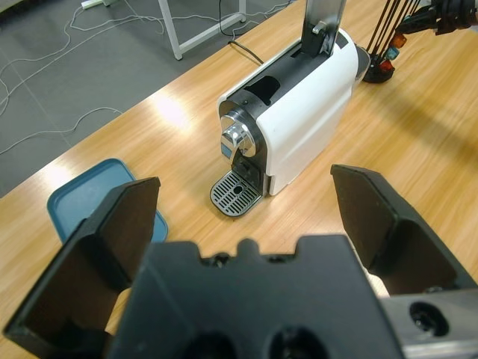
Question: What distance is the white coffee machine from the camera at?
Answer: 25.7 cm

